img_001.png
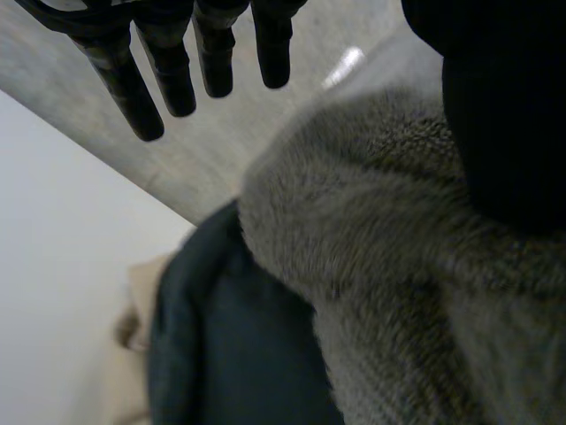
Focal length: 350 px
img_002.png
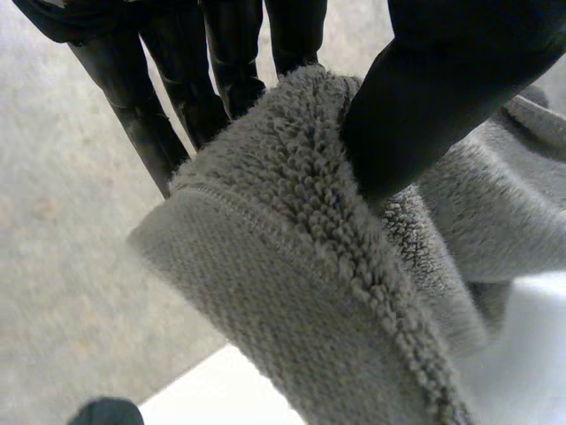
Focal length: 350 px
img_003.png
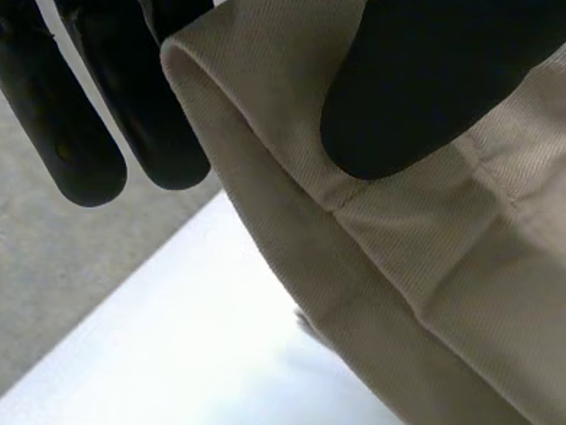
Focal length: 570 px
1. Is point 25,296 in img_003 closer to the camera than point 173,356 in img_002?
Yes
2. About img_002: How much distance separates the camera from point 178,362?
0.692 m
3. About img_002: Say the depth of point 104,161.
0.652 m
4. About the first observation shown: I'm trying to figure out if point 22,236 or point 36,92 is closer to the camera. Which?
Point 22,236
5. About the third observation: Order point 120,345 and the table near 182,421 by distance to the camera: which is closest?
The table near 182,421
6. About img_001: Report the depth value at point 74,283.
0.368 m
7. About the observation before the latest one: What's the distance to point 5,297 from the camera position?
0.578 m
